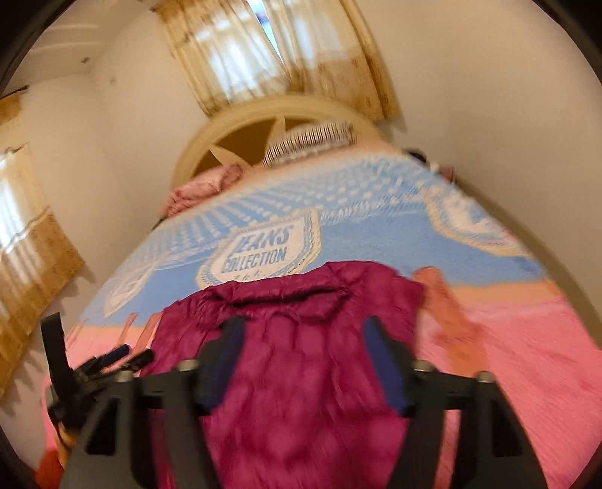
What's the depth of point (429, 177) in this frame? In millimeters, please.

597 mm

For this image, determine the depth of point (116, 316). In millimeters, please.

510 mm

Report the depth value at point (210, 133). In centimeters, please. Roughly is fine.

150 cm

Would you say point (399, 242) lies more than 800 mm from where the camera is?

no

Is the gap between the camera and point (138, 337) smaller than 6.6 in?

no

